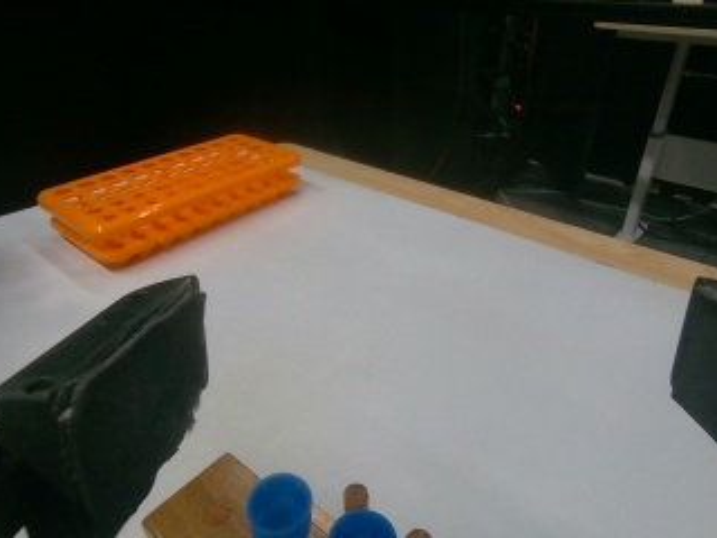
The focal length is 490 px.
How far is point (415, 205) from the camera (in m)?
0.554
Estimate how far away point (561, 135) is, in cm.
184.7
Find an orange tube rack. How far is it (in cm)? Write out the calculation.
Position in the image: (131, 209)
Opposite edges: (60, 234), (296, 162)
Size in the image = √((296 - 60)² + (234 - 162)²) = 247 px
Real size ≈ 24.4 cm
Distance = focal length · real size / size in the image = 490 · 24.4 / 247 = 48.4 cm
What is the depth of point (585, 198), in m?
2.050
